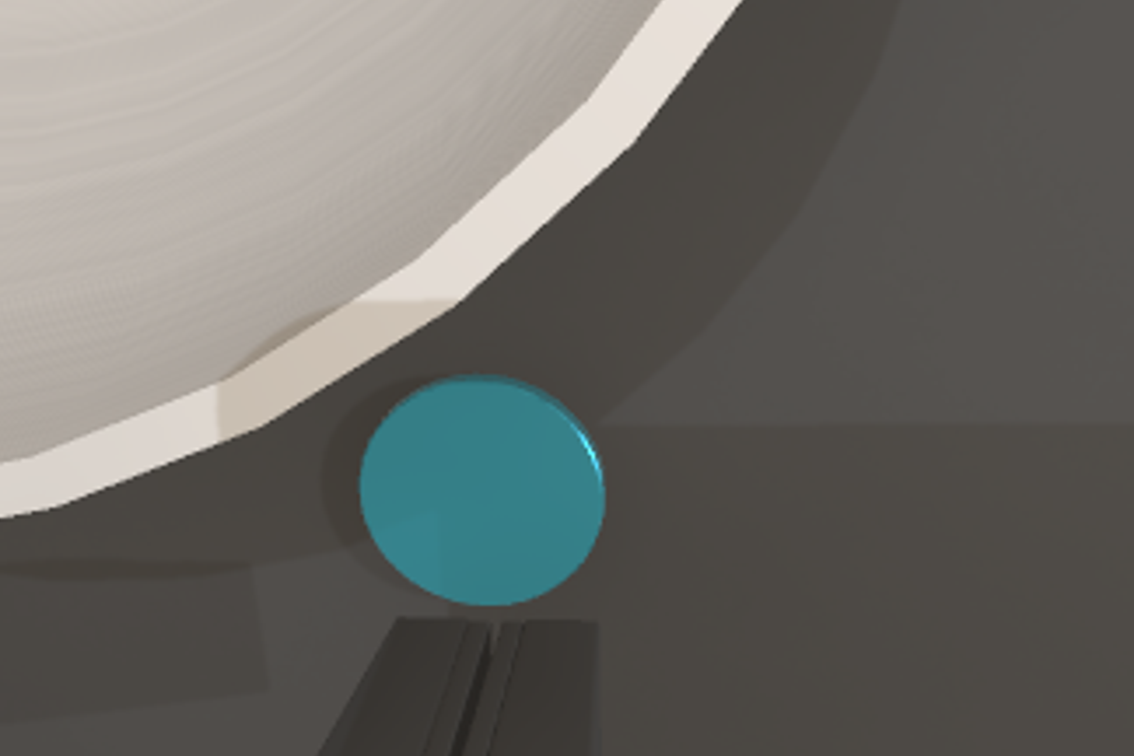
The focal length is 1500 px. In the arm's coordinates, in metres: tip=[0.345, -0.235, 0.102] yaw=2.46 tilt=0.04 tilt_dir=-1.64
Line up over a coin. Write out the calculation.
Coin: at (484, 491)
Spot straight below the gripper: (532, 591)
Gap right in the picture ~ -0.003 m
Gap up in the picture ~ 0.010 m
Picture right, in the arm's axes = (cos(yaw), sin(yaw)) = (cos(2.46), sin(2.46)) = (-0.777, 0.630)
Picture up, in the arm's axes = (-sin(yaw), cos(yaw)) = (-0.630, -0.777)
Move = gap right * picture right + gap up * picture up = -0.003 * (-0.777, 0.630) + 0.010 * (-0.630, -0.777) = (-0.004, -0.010) m
Target = tip + move = (0.345, -0.235) + (-0.004, -0.010) = (0.341, -0.245) m
Length of the move = sqrt((-0.004)**2 + (-0.010)**2) = 0.011 m
Already lined up (within 0.02 m)? 0.011 < 0.02, so yes
